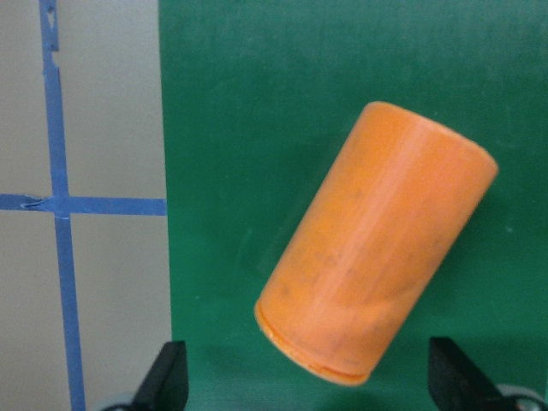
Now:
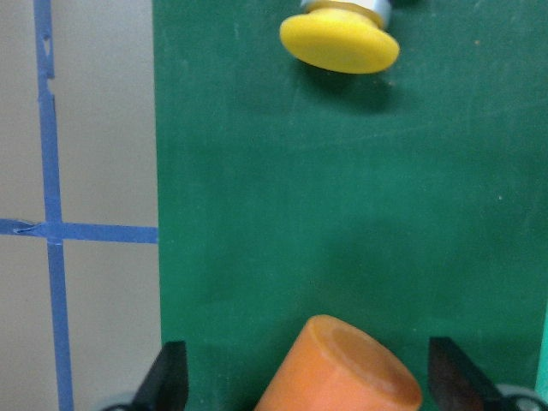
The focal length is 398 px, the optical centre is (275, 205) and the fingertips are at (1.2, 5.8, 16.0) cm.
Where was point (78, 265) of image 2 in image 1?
[86, 240]
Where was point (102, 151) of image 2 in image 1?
[108, 124]
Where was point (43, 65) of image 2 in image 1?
[47, 37]
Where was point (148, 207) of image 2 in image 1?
[156, 179]
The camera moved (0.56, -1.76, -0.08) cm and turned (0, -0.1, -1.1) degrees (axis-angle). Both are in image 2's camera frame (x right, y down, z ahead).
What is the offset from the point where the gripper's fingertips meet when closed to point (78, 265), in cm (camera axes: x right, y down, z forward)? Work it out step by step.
Same point in image 1: (86, 240)
Lens distortion: small
Corrected for the turn = (86, 240) rotated by (0, 0.1, 1.1) degrees = (86, 236)
Parallax in y = 236 - 265 = -29 px
Pixels from centre = 236 - 205 = 31 px
Depth = (focal length * move down - pixels from centre * move ahead) / parallax = (398 * (-1.76) - 31 * (-0.08)) / (-29) = (-700.48 - (-2.48)) / (-29) = -698 / (-29) = 24.1 cm
Right of the camera = (x - centre x) * depth / focal length = (78 - 275) * 24.1 / 398 = -11.9 cm
Down from the camera = (y - centre y) * depth / focal length = (265 - 205) * 24.1 / 398 = 3.6 cm
Offset = (right, down, depth) - fingertips = (-11.9, 3.6, 24.1) - (1.2, 5.8, 16.0) = (-13.1, -2.2, 8.1) cm
Between the fingers? no
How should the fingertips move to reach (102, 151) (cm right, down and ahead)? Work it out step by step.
Same point in image 1: (108, 124)
Lens distortion: small
Corrected for the turn = (108, 124) rotated by (0, 0.1, 1.1) degrees = (110, 121)
Parallax in y = 121 - 151 = -30 px
Pixels from centre = 121 - 205 = -84 px
Depth = (focal length * move down - pixels from centre * move ahead) / parallax = (398 * (-1.76) - (-84) * (-0.08)) / (-30) = (-700.48 - 6.72) / (-30) = -707.2 / (-30) = 23.6 cm
Right of the camera = (x - centre x) * depth / focal length = (102 - 275) * 23.6 / 398 = -10.3 cm
Down from the camera = (y - centre y) * depth / focal length = (151 - 205) * 23.6 / 398 = -3.2 cm
Offset = (right, down, depth) - fingertips = (-10.3, -3.2, 23.6) - (1.2, 5.8, 16.0) = (-11.5, -9.0, 7.6) cm
Between the fingers? no
